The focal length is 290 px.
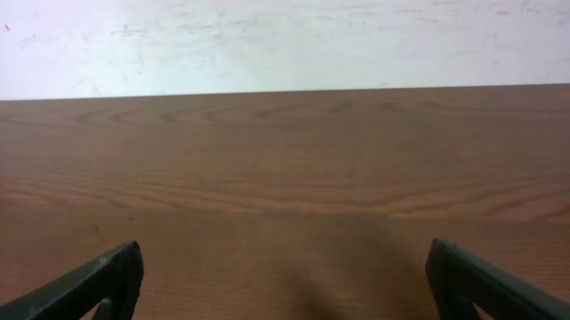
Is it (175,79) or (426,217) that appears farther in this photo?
(175,79)

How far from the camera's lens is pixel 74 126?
1.855 ft

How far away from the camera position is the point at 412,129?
17.95 inches

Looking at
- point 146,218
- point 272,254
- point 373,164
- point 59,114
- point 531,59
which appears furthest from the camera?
point 59,114

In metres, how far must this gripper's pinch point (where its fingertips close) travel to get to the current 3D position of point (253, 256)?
0.20

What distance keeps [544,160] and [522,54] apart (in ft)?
0.86

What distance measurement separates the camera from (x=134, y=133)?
1.707 feet

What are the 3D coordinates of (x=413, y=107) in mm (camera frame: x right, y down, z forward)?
(236, -92, 517)

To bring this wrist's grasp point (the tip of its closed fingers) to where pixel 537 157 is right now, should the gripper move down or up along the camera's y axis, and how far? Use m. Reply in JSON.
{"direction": "up", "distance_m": 0.036}

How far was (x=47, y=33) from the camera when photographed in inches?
23.91

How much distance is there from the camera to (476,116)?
1.542 feet

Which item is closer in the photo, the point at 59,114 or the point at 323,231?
the point at 323,231

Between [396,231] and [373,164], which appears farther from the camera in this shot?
[373,164]

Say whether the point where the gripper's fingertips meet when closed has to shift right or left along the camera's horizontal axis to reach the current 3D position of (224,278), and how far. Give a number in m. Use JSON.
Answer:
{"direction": "left", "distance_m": 0.054}

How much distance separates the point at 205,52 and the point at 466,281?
604 millimetres

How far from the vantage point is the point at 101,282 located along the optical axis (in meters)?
0.07

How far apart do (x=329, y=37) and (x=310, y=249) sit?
1.354 ft

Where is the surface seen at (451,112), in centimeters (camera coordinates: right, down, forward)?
(28.7, -7.8, 48.8)

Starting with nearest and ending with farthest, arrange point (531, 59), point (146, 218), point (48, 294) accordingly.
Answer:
point (48, 294) < point (146, 218) < point (531, 59)

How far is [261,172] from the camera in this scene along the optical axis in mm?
398

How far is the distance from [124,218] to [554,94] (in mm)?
720

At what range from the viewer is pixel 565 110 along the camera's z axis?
463 mm

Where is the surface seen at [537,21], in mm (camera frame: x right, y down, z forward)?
(434, -233, 488)

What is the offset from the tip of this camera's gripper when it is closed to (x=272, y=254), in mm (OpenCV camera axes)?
(-9, 61, 193)

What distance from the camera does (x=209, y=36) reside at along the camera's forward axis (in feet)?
1.86

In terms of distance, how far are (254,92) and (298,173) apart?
0.981 feet

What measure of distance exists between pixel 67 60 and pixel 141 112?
9.10 inches
